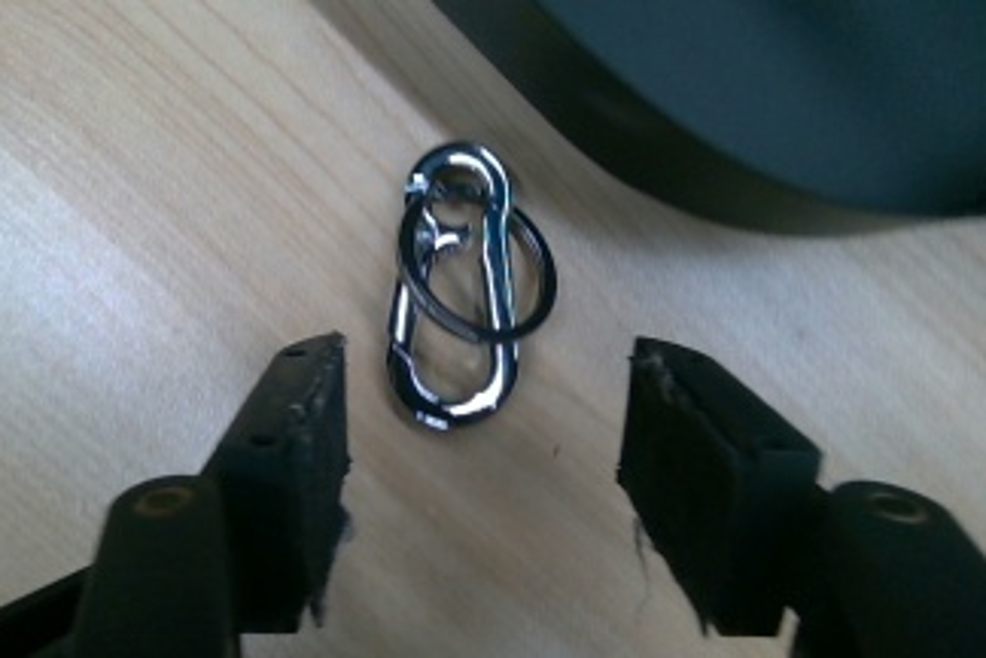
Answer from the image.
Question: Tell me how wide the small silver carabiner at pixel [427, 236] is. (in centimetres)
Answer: Approximately 2.8 centimetres.

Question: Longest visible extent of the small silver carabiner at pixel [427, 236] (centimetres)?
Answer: Approximately 5.0 centimetres.

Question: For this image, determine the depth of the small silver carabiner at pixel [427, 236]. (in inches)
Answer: Approximately 4.7 inches.

